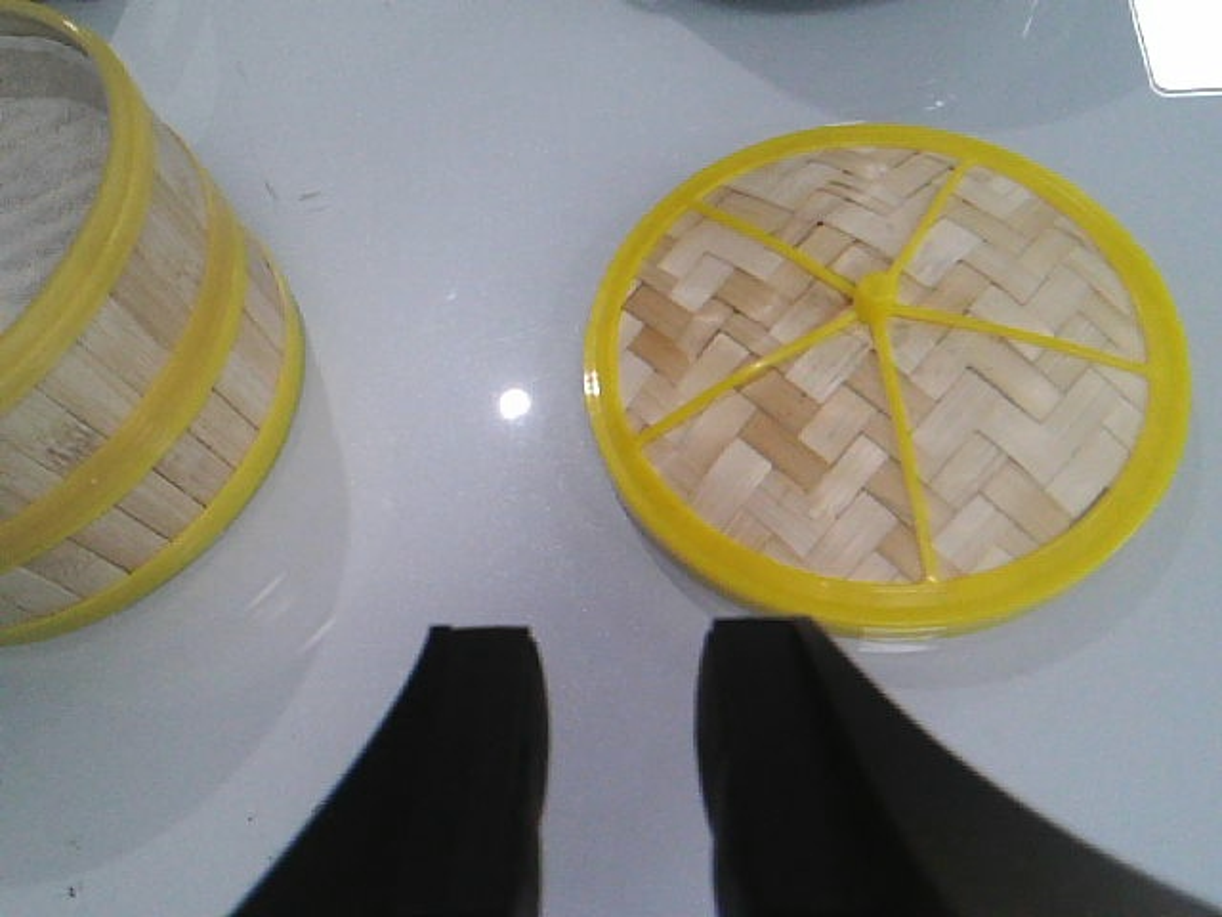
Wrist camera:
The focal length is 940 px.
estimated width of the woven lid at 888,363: 9 inches
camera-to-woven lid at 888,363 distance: 13 inches
